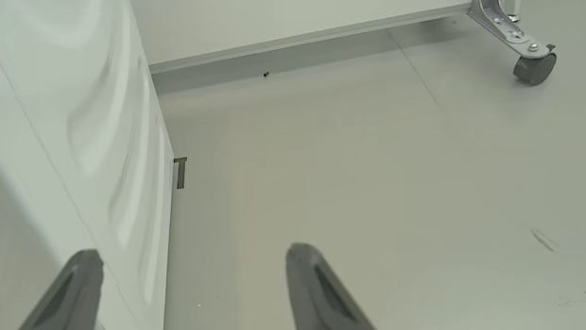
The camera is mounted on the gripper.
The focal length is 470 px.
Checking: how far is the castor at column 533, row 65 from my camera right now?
roughly 86.5 cm
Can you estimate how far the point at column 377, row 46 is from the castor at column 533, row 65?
roughly 29.3 cm
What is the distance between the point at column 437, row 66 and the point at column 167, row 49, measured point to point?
roughly 50.7 cm
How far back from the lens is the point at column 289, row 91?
roughly 94.6 cm
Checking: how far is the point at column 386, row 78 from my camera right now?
roughly 94.3 cm
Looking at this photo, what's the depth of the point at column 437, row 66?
roughly 96.1 cm
